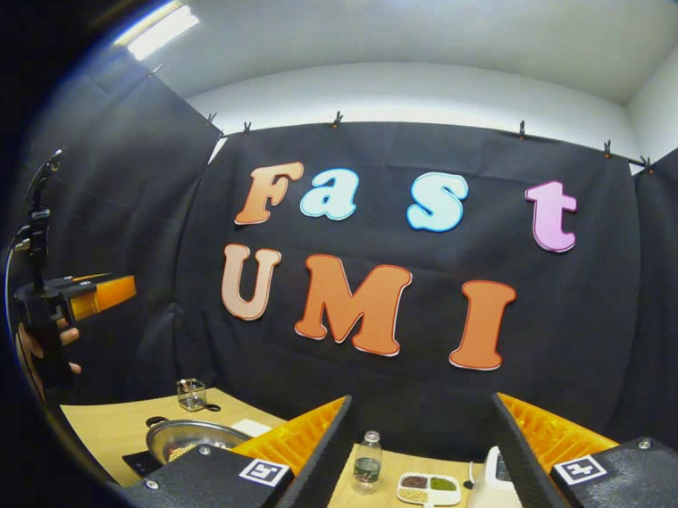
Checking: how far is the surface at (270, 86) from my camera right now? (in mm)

1899mm

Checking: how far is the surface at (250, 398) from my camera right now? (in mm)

944mm

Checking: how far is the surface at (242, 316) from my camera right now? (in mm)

1022mm

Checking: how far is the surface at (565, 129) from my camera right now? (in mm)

1335mm

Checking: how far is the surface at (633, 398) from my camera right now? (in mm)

422mm

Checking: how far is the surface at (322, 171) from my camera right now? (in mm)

1064mm

